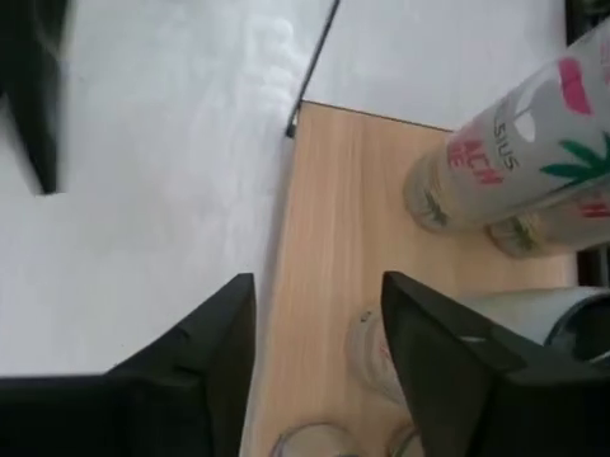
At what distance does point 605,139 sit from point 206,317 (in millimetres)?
141

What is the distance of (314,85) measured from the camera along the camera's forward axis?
0.337 meters

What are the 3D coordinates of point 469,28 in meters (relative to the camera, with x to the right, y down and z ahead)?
(0.149, -0.182, 0.383)

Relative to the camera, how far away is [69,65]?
298 millimetres

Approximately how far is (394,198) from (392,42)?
167mm

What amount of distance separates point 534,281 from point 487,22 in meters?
0.249

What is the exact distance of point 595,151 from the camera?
147mm

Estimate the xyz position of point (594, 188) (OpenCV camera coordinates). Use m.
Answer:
(0.114, -0.016, 0.169)

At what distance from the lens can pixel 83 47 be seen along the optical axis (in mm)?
303

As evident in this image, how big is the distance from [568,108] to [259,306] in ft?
0.705

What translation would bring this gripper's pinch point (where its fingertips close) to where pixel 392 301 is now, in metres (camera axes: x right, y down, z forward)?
(0.017, -0.001, -0.009)

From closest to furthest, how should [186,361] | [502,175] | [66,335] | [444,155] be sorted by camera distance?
[186,361], [502,175], [444,155], [66,335]

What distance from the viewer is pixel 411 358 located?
0.091 meters

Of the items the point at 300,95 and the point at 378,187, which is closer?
the point at 378,187

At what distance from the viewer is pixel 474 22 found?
1.268 feet

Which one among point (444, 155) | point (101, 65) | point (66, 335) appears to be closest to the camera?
point (444, 155)

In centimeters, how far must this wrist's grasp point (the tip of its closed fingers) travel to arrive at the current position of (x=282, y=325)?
14.4

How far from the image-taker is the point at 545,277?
287mm

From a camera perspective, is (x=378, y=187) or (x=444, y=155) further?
(x=378, y=187)

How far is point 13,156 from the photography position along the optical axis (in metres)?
0.276

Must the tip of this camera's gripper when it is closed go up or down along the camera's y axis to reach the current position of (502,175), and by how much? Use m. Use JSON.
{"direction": "up", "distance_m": 0.042}

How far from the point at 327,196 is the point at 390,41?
7.13 inches

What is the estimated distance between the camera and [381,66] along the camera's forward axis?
1.165 ft

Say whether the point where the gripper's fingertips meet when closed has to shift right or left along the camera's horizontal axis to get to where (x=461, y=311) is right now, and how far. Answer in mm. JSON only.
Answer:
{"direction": "right", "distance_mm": 28}

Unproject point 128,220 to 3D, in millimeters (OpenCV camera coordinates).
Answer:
(-125, -6, 286)

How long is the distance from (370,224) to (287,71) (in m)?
0.152

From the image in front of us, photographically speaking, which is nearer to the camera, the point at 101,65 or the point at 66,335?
the point at 66,335
